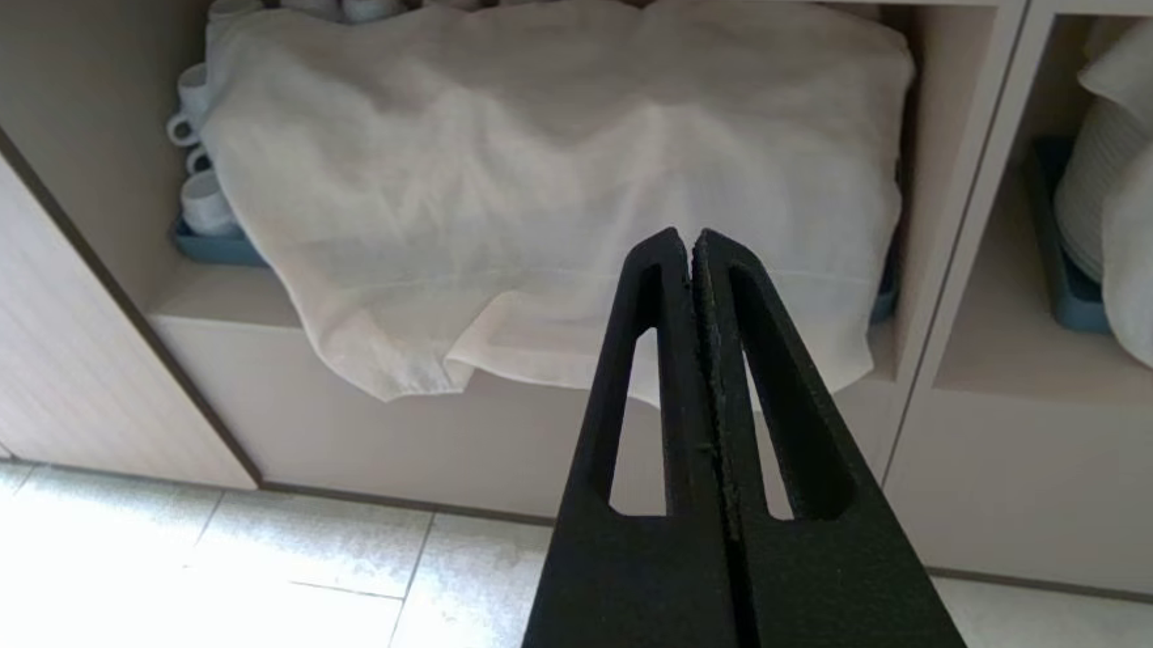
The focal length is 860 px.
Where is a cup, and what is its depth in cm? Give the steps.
Pixel: (182, 123)
Endpoints: (179, 146), (200, 63)
Apparent span = sqrt((200 - 179)^2 + (146 - 63)^2) = 86 px
Physical span: about 9.7 cm
Depth = focal length * physical span / apparent span = 860 * 9.7 / 86 = 97.0 cm
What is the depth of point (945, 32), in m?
0.66
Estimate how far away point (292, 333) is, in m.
0.91
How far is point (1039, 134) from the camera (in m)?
0.95
